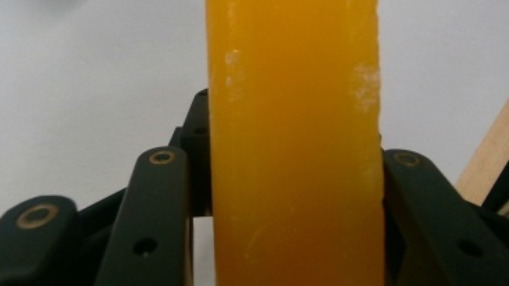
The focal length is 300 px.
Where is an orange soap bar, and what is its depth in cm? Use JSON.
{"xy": [294, 24], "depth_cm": 6.6}
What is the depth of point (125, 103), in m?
0.173
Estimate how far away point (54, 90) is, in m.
0.171
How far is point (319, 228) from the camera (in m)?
0.068
